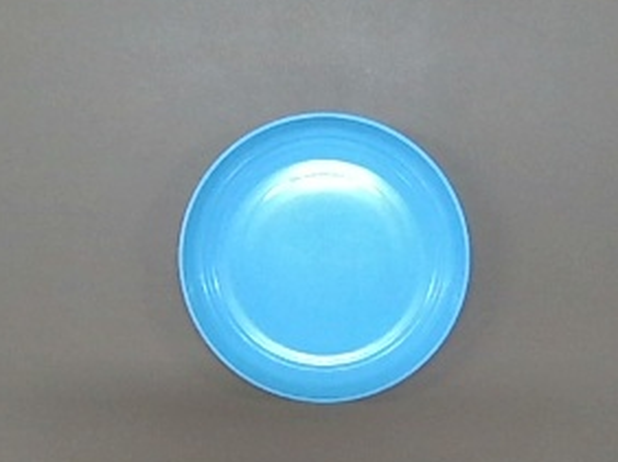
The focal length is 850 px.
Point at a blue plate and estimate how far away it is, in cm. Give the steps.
Location: (325, 237)
Edge pixels: (180, 258), (467, 258)
Span in the image = 467 - 180 = 287 px
Physical span ≈ 19.5 cm
Distance = focal length * physical span / span in the image = 850 * 19.5 / 287 = 57.8 cm
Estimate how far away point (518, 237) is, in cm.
59.3
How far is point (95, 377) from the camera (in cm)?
60.7
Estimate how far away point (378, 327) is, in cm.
59.5
